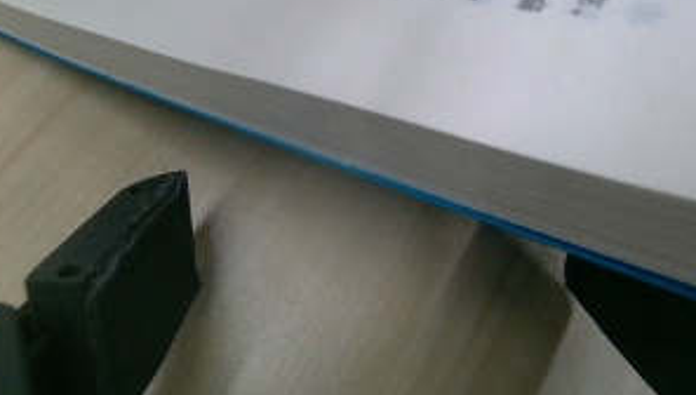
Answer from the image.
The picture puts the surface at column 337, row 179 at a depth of 11.6 centimetres.
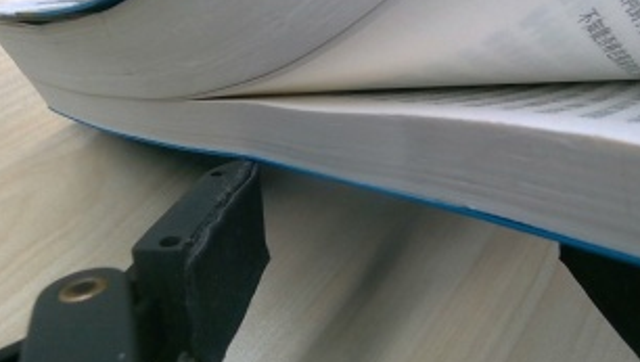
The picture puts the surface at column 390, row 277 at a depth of 17.2 centimetres.
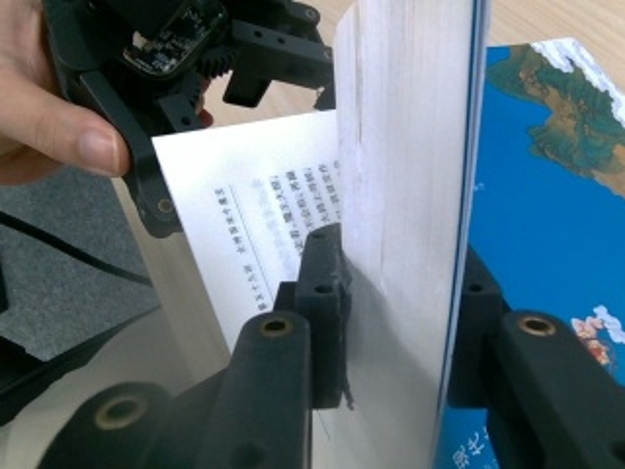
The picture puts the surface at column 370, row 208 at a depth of 8.6 centimetres.
